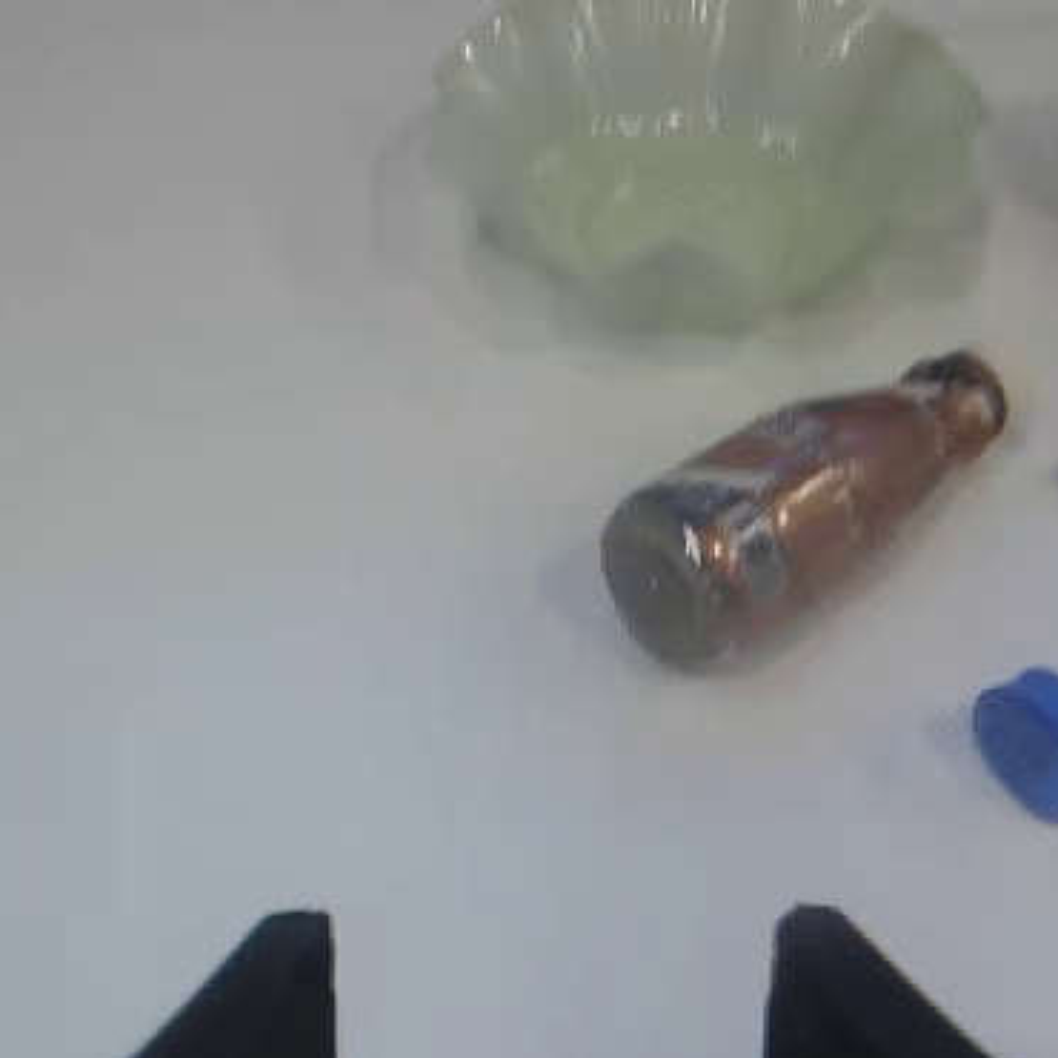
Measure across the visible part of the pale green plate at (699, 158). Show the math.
Actual span ~ 20.3 cm
Edges: (436, 164), (967, 164)
Apparent span = 967 - 436 = 531 px
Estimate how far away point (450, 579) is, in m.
0.471
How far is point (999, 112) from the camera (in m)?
0.650
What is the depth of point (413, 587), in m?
0.469
